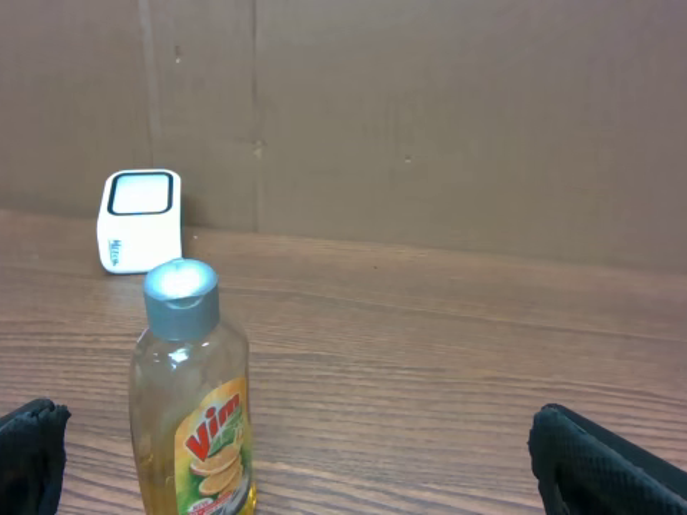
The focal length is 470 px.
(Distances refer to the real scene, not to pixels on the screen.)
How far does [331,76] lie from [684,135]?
40.5 centimetres

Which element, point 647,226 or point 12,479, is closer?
point 12,479

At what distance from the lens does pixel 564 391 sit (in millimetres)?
390

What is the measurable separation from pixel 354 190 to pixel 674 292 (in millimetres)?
393

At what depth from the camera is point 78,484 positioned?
0.899 ft

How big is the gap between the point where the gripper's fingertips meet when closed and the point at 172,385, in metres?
0.12

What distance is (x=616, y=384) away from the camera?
15.88 inches

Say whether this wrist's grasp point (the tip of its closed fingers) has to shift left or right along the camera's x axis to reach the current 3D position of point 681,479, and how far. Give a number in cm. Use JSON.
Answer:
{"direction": "right", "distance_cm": 5.4}

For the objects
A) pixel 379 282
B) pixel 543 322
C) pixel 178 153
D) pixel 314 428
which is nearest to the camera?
pixel 314 428

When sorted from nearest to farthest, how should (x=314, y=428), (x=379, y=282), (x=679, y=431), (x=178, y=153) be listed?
(x=314, y=428), (x=679, y=431), (x=379, y=282), (x=178, y=153)

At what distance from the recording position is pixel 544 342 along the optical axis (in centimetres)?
45.2

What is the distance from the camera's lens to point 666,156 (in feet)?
1.83

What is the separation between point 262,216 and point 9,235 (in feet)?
1.12

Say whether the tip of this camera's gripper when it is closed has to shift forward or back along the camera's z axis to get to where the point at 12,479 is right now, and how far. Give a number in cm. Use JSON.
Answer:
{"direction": "back", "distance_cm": 2.0}

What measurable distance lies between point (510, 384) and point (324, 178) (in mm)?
340

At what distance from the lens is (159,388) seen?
194 millimetres

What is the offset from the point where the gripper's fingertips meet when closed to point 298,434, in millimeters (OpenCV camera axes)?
(-25, 91, 232)

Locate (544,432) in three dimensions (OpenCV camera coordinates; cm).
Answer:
(3.9, 3.4, 9.3)

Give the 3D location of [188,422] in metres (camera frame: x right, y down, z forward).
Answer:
(-0.068, 0.072, 0.198)

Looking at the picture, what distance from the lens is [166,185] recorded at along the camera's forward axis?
0.55 m

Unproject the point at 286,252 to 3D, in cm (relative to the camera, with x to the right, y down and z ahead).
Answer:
(-7.3, -0.6, 59.0)

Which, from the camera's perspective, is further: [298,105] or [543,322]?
[298,105]

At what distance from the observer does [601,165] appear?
568 millimetres

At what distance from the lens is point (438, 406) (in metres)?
0.36

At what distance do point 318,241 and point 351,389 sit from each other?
289 millimetres

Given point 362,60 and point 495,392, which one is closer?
point 495,392

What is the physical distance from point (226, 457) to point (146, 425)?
0.04m
